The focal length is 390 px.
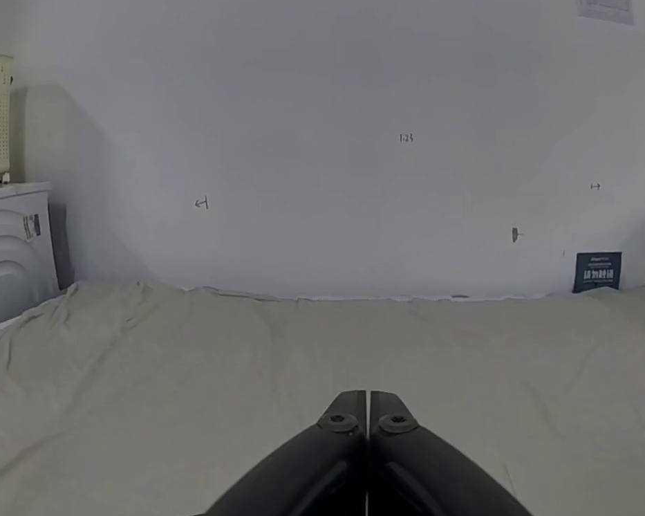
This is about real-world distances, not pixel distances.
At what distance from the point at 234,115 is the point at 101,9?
727 millimetres

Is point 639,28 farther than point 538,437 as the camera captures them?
Yes

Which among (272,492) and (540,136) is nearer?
(272,492)

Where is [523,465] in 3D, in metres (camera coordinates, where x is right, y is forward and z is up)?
(0.253, 0.429, -0.281)

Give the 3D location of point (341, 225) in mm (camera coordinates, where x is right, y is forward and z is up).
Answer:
(57, 1160, 97)

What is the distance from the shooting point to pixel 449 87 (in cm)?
101.5

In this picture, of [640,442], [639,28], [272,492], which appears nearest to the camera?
[272,492]

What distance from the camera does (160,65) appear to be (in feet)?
3.73

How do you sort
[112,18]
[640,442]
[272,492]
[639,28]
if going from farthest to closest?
[112,18] → [639,28] → [640,442] → [272,492]

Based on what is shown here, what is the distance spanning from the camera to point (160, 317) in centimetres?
94.6

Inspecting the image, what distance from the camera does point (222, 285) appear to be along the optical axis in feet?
4.17

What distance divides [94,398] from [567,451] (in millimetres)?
741

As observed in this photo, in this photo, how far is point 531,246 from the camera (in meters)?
1.08

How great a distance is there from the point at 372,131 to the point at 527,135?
46.7cm

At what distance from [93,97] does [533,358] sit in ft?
5.12

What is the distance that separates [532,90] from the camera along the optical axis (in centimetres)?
97.4

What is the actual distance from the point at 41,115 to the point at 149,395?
1311 mm

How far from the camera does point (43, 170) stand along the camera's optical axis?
1312 mm

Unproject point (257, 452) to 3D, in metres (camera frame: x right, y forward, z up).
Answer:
(-0.093, 0.497, -0.264)

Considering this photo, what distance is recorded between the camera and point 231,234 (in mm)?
1226

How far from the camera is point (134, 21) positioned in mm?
1114

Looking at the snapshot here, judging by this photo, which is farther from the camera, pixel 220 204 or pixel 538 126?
pixel 220 204

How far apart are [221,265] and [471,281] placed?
0.79 metres
